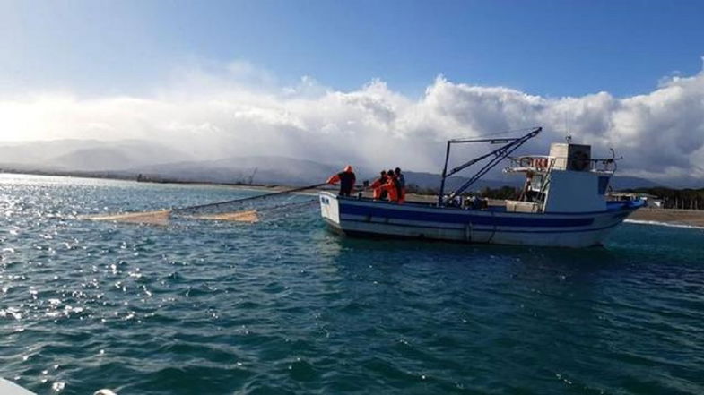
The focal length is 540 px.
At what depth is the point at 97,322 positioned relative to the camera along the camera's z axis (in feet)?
33.1

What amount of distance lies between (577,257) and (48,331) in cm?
2348

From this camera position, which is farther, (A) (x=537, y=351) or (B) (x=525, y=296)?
(B) (x=525, y=296)

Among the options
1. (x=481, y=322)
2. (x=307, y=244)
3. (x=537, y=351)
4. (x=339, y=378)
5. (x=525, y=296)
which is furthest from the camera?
(x=307, y=244)

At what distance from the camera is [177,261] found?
690 inches

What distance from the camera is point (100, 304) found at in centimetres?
1140

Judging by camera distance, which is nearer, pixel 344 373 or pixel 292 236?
pixel 344 373

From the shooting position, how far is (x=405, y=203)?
2725 cm

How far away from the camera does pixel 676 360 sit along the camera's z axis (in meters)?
10.4

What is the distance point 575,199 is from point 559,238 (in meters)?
2.30

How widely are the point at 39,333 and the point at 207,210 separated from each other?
2892cm

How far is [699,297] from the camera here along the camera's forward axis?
57.7 feet

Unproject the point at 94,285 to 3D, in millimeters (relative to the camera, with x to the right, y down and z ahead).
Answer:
(-6271, 2141, 13203)

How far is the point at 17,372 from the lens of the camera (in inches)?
298

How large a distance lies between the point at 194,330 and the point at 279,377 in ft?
8.78

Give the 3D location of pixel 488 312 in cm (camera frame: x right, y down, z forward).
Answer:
(332, 280, 1321)

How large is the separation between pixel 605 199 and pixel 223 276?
23382mm

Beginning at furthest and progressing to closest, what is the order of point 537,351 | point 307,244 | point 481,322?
point 307,244 > point 481,322 > point 537,351

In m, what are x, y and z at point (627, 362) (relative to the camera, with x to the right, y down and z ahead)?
(5.09, 3.05, 10.02)

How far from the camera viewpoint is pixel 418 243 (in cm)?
2723

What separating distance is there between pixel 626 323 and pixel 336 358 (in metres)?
8.19

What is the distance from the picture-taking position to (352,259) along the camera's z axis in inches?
814

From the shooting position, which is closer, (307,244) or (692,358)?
(692,358)
